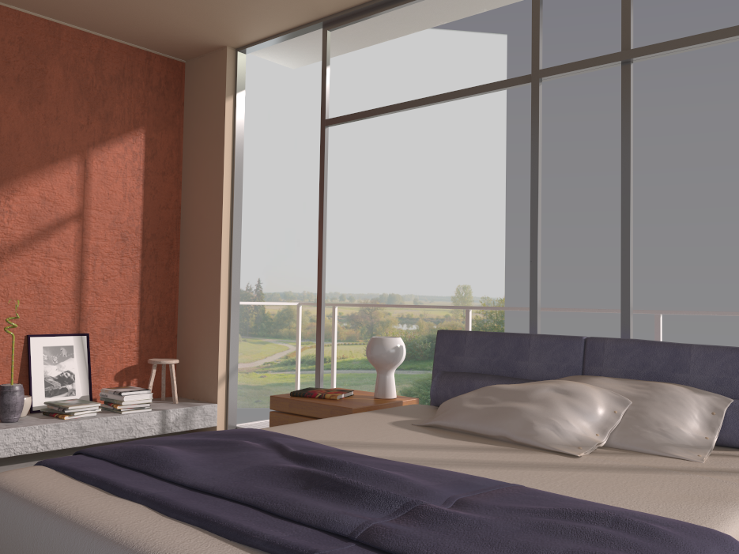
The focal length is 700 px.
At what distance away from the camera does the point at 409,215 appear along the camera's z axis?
23.3 meters

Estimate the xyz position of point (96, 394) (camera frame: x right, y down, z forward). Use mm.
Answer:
(-2110, 911, 5398)

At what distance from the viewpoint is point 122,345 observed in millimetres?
5561

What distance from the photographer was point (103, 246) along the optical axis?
545 centimetres

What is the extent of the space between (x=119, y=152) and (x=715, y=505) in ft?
16.2

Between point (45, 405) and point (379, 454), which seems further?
point (45, 405)

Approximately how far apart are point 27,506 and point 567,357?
2.37m

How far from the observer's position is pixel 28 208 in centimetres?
501

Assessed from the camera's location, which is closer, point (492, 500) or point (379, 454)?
point (492, 500)

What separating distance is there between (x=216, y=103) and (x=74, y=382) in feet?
8.06

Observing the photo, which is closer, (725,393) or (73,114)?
(725,393)

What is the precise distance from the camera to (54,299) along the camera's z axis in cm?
515

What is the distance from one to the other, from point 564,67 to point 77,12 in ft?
11.4

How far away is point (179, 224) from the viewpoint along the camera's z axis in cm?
598

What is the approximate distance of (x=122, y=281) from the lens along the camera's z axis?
5.57 m

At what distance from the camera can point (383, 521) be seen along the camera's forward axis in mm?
1600

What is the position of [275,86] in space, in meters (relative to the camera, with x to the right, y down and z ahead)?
(-3.05, -6.19, 22.66)

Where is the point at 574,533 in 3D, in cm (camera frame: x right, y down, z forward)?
(45, 56, 155)

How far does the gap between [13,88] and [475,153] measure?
20.0 m

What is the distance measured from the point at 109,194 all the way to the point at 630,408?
14.0 feet

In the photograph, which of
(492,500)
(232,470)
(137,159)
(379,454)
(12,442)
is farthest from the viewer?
(137,159)

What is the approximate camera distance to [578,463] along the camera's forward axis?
7.82 ft

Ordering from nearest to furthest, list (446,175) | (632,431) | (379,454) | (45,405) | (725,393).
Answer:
(379,454) < (632,431) < (725,393) < (45,405) < (446,175)
